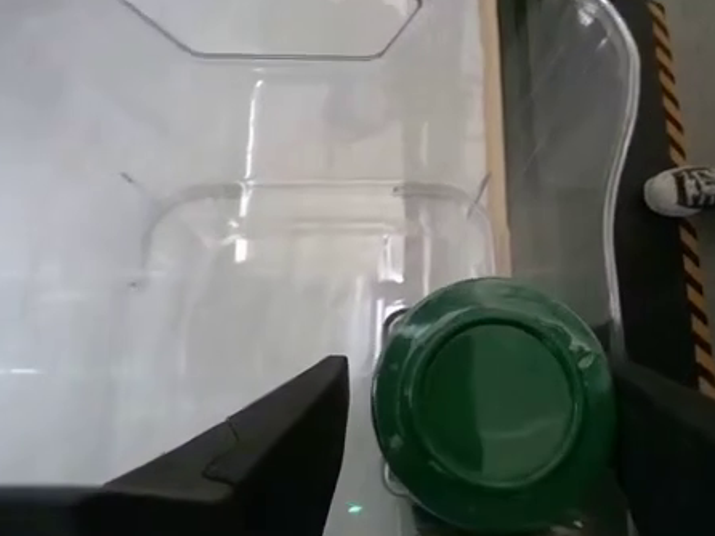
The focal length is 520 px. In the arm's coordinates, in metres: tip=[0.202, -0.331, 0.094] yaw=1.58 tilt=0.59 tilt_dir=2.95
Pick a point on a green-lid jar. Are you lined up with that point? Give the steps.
Green-lid jar: at (494, 395)
Going straight down, the gripper lands at: (474, 376)
Error right in the picture ~ 0.000 m
Error up in the picture ~ -0.005 m
Picture right, in the arm's axes = (cos(yaw), sin(yaw)) = (cos(1.58), sin(1.58)) = (-0.009, 1.000)
Picture up, in the arm's axes = (-sin(yaw), cos(yaw)) = (-1.000, -0.009)
Move = error right * picture right + error up * picture up = 0.000 * (-0.009, 1.000) + (-0.005) * (-1.000, -0.009) = (0.005, 0.000) m
Target = tip + move = (0.202, -0.331) + (0.005, 0.000) = (0.207, -0.331) m
Length of the move = sqrt(0.005**2 + 0.000**2) = 0.005 m
Lined up (within 0.02 m)? 0.005 < 0.02, so yes
